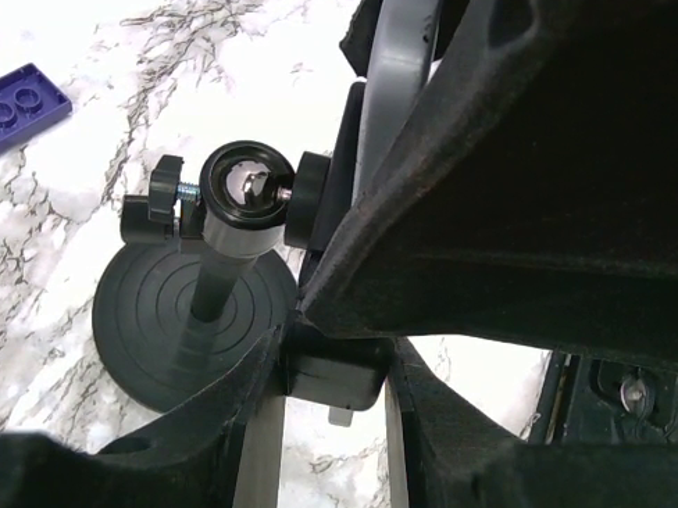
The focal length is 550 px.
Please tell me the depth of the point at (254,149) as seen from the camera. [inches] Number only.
6.0
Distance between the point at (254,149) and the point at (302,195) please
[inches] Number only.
0.9
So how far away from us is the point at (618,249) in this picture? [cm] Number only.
6.6
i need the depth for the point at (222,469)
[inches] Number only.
2.7
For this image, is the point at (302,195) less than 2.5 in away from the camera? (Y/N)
N
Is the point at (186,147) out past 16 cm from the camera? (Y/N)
Y
